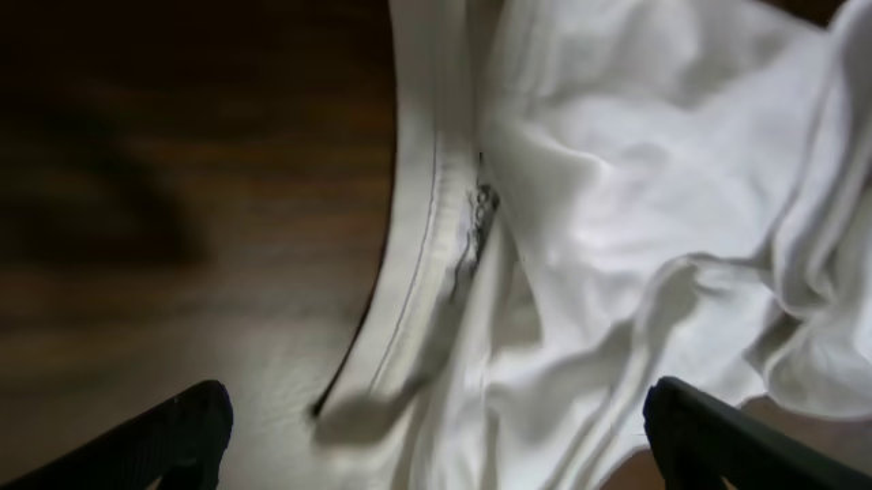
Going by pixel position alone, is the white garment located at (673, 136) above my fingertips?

yes

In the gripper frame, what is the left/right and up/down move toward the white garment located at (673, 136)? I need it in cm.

7.5 cm to the right / 4.2 cm up

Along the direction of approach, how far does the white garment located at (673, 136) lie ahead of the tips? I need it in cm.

~7.1 cm

